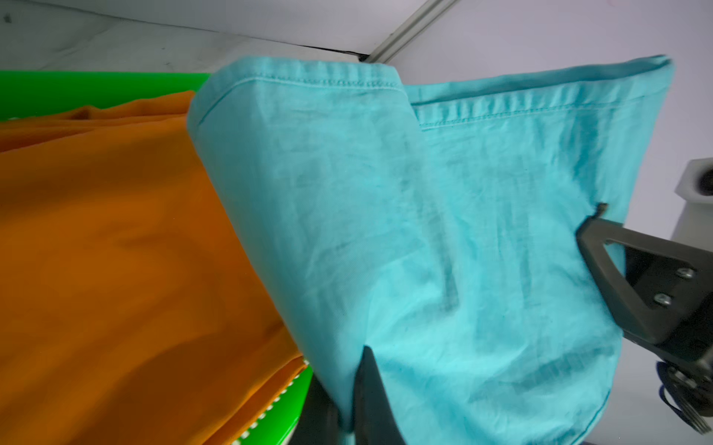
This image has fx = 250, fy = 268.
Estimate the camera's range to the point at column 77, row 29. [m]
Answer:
0.224 m.
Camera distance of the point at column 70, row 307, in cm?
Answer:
13.6 cm.
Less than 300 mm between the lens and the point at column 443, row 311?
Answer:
Yes.
